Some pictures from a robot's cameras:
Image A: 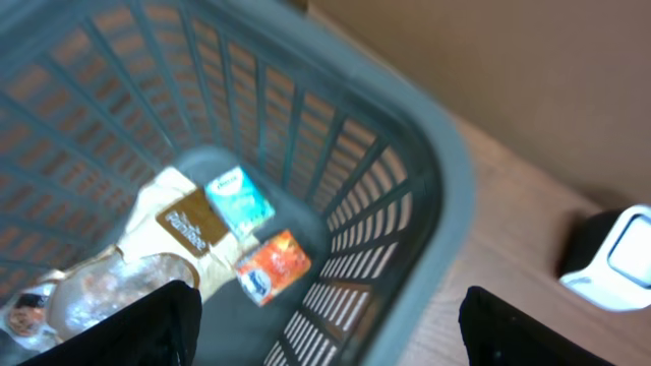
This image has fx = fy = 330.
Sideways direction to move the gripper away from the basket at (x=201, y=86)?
right
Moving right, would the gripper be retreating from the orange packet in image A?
yep
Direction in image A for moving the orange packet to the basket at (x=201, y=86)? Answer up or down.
up
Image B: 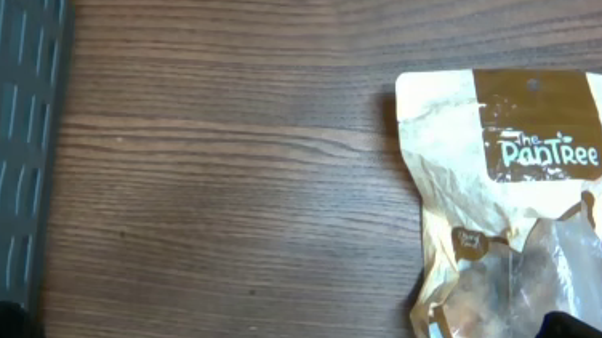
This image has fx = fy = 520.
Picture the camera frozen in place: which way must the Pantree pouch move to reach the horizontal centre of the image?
left
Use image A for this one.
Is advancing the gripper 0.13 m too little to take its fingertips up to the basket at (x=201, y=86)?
yep
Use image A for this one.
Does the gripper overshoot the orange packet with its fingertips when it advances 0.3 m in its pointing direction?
yep
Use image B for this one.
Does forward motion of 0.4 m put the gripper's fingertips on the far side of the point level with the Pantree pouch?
yep
